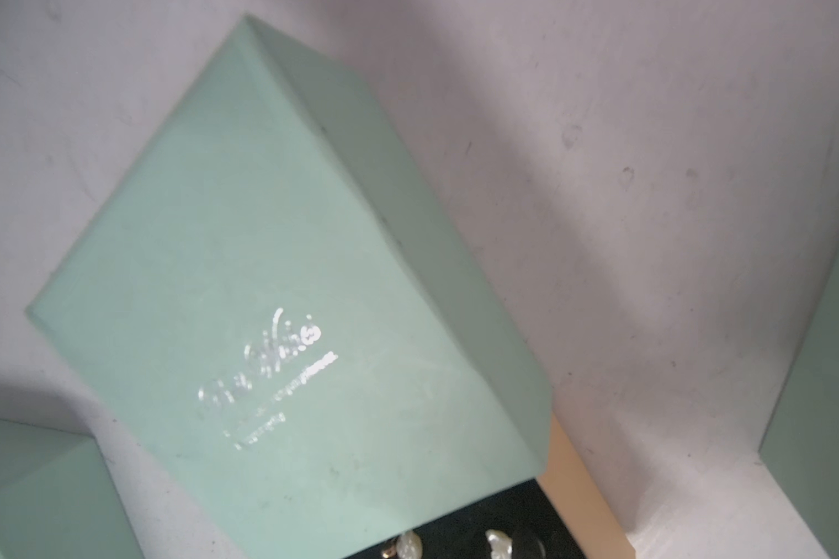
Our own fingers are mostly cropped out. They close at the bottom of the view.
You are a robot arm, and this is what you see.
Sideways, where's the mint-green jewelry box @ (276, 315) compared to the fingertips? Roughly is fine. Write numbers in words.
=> Left forty millimetres
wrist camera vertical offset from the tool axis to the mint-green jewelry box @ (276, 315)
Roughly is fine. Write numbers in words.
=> Up sixty millimetres
